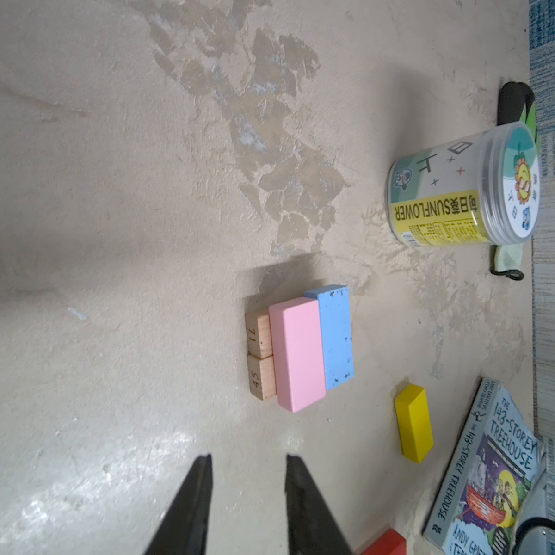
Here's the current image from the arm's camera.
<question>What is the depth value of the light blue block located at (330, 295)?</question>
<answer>~8.0 in</answer>
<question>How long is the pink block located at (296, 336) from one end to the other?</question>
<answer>~2.5 in</answer>
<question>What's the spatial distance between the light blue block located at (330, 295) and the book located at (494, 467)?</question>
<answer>~14.1 in</answer>
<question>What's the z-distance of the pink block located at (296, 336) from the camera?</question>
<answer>~7.4 in</answer>
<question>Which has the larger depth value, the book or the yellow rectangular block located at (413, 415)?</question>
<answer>the book</answer>
